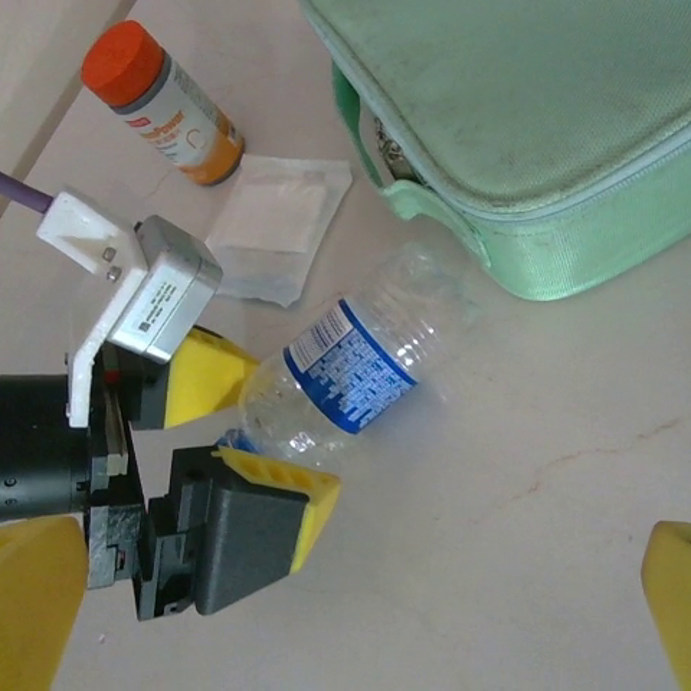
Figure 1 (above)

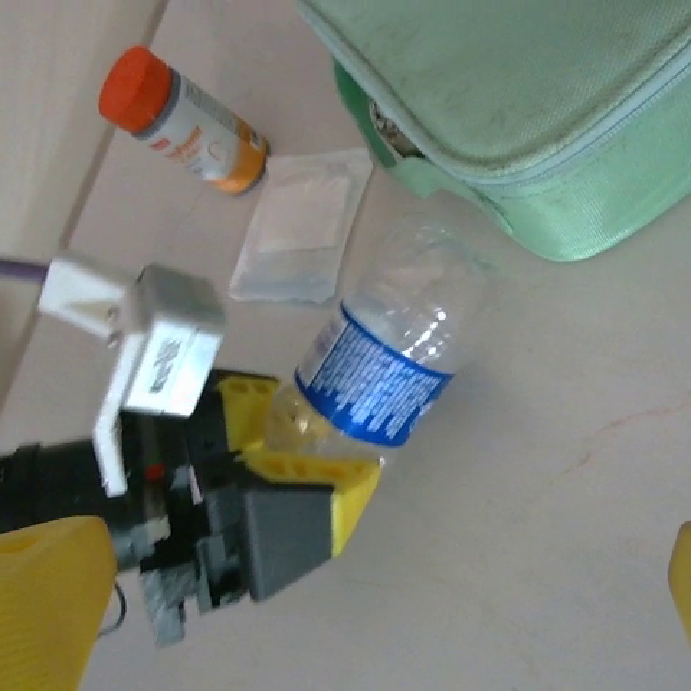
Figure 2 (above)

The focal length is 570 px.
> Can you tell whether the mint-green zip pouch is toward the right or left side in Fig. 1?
right
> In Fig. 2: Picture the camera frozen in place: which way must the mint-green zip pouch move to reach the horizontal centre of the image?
left
